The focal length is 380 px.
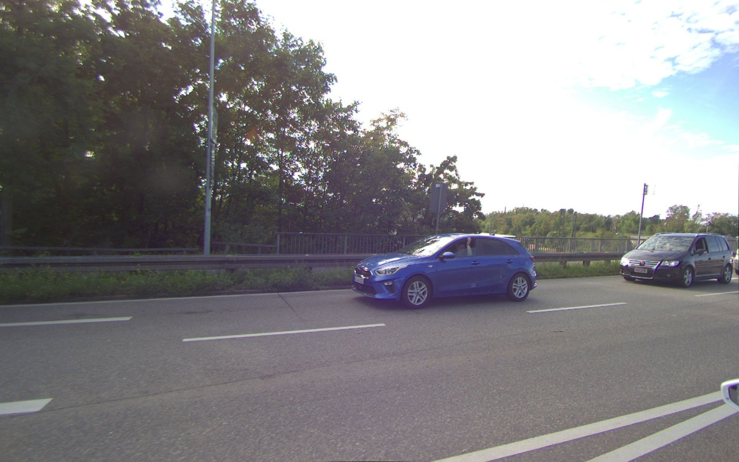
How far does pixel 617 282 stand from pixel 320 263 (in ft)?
29.6

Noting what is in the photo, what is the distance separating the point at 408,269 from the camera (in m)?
7.30

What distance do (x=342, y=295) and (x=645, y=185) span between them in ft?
48.9

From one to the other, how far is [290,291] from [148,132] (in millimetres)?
9707

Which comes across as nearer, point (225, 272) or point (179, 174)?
point (225, 272)

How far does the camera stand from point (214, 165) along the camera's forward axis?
1251 cm

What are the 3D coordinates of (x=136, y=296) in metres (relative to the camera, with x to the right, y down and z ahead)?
(-4.97, 1.26, 7.96)

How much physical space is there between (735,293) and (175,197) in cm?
1646

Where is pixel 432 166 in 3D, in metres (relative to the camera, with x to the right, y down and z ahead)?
(3.15, -3.41, 19.87)

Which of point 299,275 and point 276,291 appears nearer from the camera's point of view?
point 276,291

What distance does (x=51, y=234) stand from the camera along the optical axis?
41.2 ft

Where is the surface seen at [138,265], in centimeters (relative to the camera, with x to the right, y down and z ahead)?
(-518, 67, 840)

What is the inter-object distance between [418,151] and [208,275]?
9235mm

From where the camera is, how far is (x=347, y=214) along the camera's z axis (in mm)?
14977

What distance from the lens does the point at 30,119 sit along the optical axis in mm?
9983

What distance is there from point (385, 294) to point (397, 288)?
268 mm

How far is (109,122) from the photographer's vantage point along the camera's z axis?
12262mm

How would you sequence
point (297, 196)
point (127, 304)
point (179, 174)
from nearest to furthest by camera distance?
point (127, 304), point (179, 174), point (297, 196)

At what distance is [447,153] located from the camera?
768 inches

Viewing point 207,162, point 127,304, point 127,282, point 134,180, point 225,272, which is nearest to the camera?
point 127,304

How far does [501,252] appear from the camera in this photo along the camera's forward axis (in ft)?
27.3

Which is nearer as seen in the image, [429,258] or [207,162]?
[429,258]

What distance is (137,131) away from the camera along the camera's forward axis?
13.0 meters
